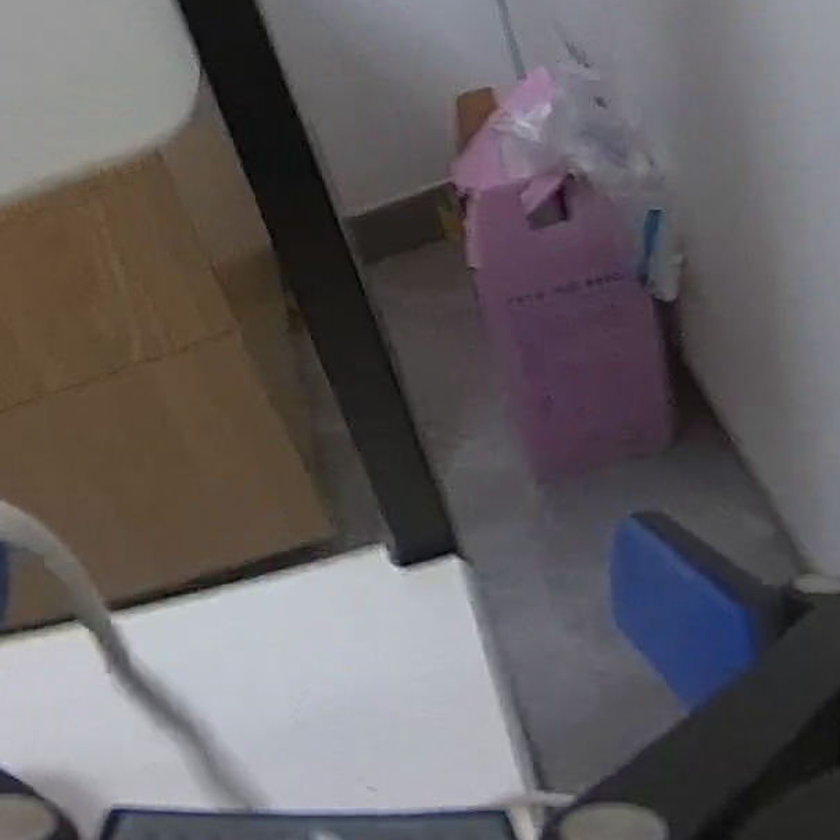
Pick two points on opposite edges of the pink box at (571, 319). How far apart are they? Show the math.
True span ≈ 13.2 cm
Opposite edges: (492, 340), (650, 299)
Span in pixels = √((650 − 492)² + (340 − 299)²) = 163 px
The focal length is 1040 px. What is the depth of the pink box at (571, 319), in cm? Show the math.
Distance from the camera = focal length × true span / span in pixels = 1040 × 13.2 / 163 = 84.2 cm
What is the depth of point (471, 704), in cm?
32.7
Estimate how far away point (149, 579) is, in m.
0.895
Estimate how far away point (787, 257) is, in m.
0.516
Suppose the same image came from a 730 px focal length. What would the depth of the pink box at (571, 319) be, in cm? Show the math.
Distance from the camera = focal length × true span / span in pixels = 730 × 13.2 / 163 = 59.1 cm
